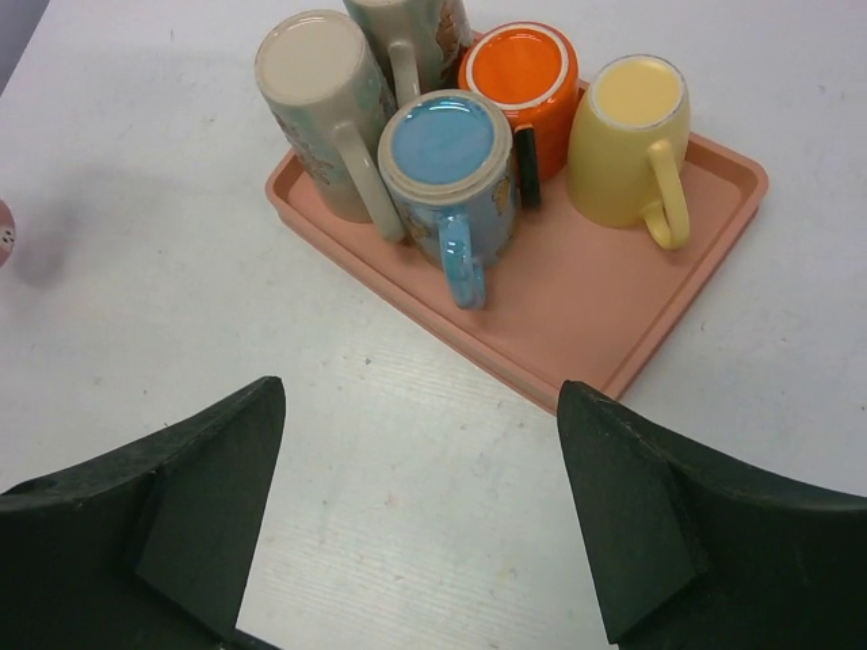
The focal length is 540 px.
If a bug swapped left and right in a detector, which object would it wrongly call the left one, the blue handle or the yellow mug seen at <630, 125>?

the yellow mug

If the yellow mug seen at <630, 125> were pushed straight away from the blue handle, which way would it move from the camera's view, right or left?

right

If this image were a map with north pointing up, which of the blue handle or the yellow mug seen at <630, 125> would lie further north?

the yellow mug

